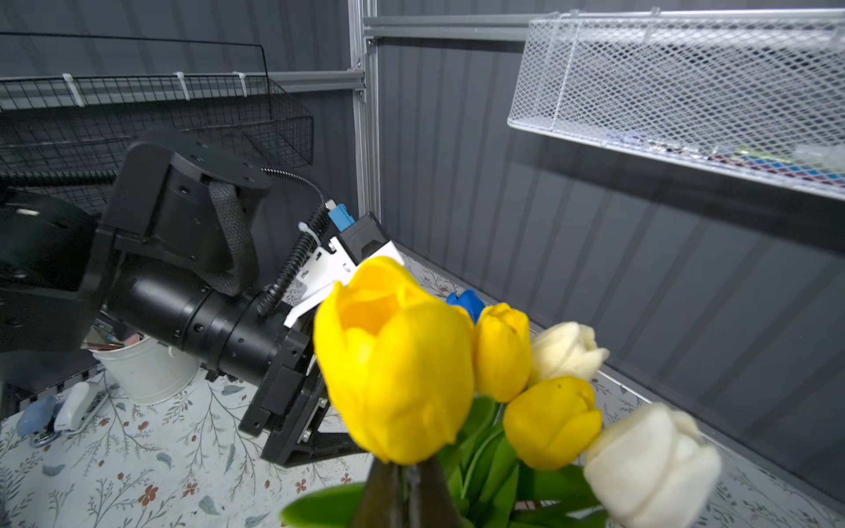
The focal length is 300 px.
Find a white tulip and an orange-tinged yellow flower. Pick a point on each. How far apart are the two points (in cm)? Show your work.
White tulip: pixel (652, 468), depth: about 10.3 cm
Orange-tinged yellow flower: pixel (400, 413), depth: about 6.2 cm
Difference across the image: about 9.4 cm
Depth difference = 10.3 - 6.2 = 4.1 cm
Straight-line distance = sqrt(difference across the image^2 + depth difference^2) = sqrt(9.4^2 + 4.1^2) = 10.3 cm
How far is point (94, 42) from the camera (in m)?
0.399
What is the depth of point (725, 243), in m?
0.367
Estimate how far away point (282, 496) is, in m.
0.357
